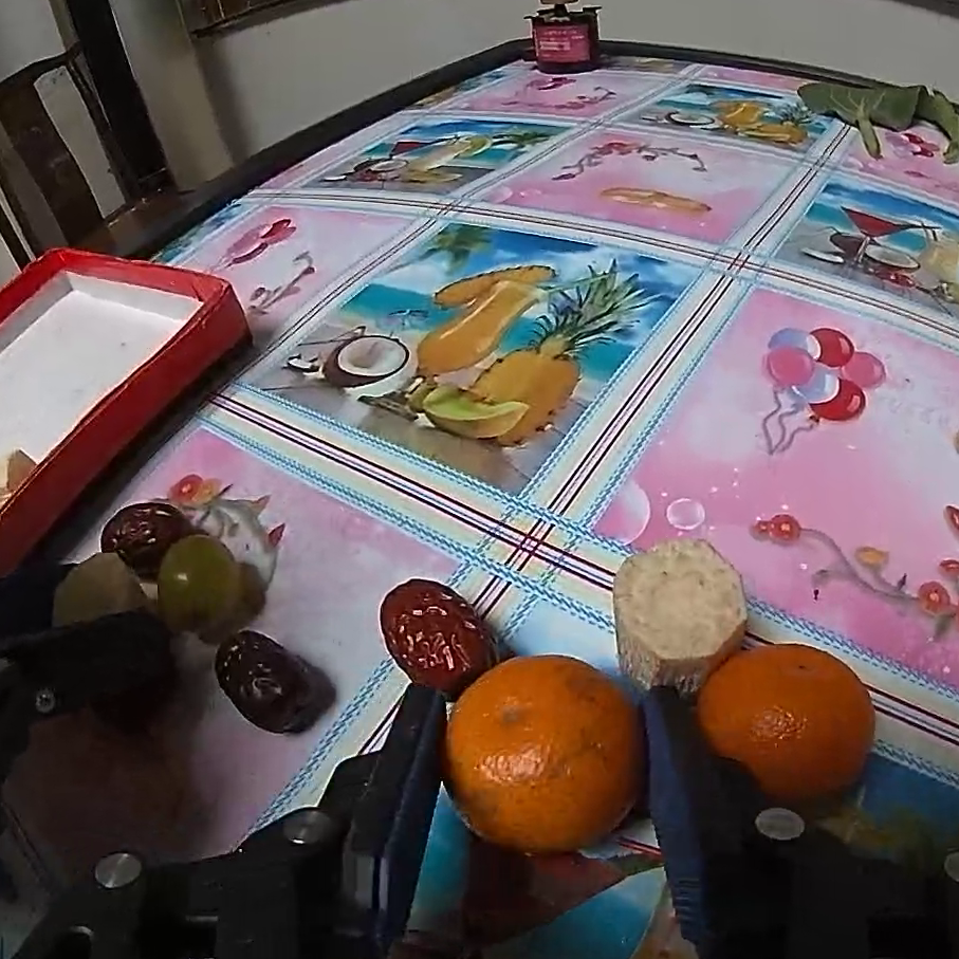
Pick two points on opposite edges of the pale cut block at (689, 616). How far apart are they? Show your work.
Physical span ~ 2.5 cm
Endpoints: (614, 616), (745, 616)
Span in the image = 745 - 614 = 131 px
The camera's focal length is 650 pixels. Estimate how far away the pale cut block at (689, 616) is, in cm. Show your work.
Distance from the camera = focal length * physical span / span in the image = 650 * 2.5 / 131 = 12.4 cm
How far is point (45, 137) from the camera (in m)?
1.017
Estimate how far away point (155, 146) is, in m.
1.337
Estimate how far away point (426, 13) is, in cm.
113.6
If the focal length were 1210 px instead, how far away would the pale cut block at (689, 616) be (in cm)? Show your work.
Distance from the camera = focal length * physical span / span in the image = 1210 * 2.5 / 131 = 23.1 cm
